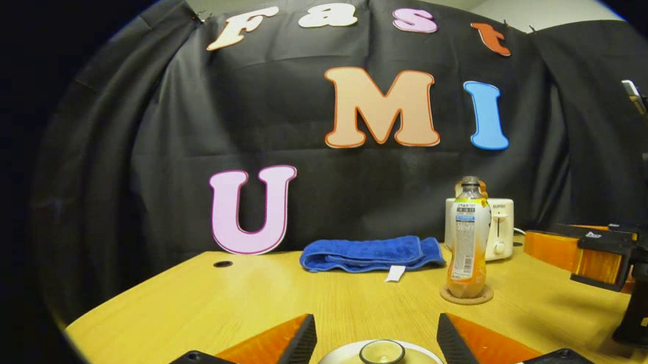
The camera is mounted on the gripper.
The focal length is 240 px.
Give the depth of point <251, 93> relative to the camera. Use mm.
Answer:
731 mm
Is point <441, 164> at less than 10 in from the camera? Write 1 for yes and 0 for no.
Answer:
0
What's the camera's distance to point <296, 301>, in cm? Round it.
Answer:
32 cm
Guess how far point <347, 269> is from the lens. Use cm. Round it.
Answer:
45 cm
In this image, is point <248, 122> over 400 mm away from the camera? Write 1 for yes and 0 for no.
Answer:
1
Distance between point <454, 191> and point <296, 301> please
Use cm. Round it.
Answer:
56 cm
